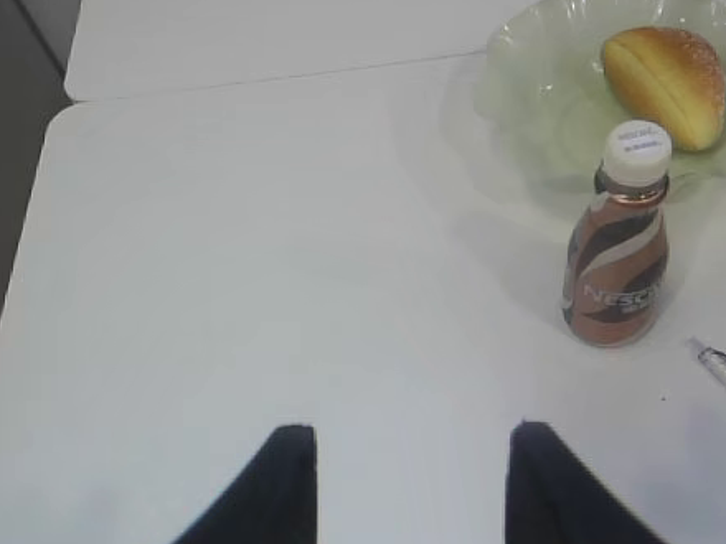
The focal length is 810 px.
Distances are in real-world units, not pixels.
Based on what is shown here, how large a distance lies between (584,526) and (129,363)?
50.8cm

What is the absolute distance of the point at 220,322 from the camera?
56.7 cm

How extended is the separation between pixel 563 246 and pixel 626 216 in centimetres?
14.4

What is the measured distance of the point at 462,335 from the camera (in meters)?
0.531

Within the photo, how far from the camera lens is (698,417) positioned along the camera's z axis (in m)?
0.477

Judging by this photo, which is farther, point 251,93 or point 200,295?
point 251,93

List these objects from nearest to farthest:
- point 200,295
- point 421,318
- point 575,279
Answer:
point 575,279
point 421,318
point 200,295

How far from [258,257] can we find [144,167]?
143 millimetres

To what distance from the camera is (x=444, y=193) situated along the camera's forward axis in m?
0.602

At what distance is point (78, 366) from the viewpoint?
1.853 ft

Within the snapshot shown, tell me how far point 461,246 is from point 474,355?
88mm

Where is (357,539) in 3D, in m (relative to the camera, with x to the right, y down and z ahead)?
(-0.003, 0.154, 0.468)

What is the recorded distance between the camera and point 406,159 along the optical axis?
627mm

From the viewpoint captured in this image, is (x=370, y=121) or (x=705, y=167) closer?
(x=705, y=167)

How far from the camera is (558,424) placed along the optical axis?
487mm

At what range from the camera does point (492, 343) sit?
52.5cm

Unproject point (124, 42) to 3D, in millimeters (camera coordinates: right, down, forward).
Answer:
(-219, -212, 759)

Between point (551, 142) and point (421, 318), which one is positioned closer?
point (421, 318)

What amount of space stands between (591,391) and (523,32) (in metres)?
0.293

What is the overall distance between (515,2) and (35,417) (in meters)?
0.512

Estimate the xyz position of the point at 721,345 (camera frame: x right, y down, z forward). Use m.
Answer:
(0.224, 0.046, 0.500)

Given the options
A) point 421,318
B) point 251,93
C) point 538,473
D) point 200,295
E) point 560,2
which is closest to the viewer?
point 538,473

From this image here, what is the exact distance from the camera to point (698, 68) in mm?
557
